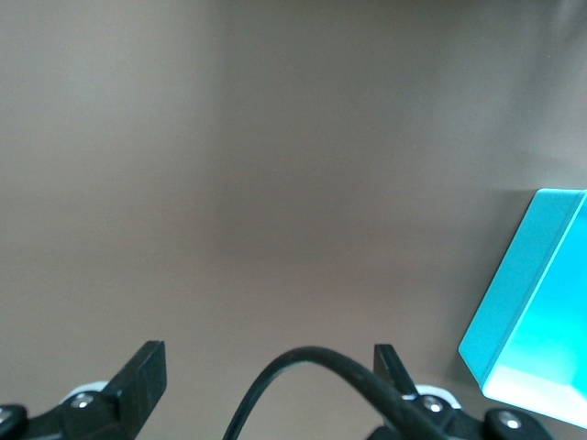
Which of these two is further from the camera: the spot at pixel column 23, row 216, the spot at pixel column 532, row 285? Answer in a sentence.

The spot at pixel column 23, row 216 is the more distant one.

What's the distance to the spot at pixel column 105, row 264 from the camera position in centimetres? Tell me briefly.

About 54.7 centimeters.

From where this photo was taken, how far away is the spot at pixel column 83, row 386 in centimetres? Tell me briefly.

Close to 59.0 centimeters.

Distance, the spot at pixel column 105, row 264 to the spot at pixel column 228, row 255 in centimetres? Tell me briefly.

~19.3 centimeters

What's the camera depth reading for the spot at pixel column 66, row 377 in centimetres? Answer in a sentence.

I'd estimate 58.9 centimeters.

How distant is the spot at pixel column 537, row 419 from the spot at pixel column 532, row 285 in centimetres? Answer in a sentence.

I get 32.8 centimeters.

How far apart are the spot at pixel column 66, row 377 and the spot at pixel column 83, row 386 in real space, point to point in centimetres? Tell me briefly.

Looks like 3.3 centimeters.

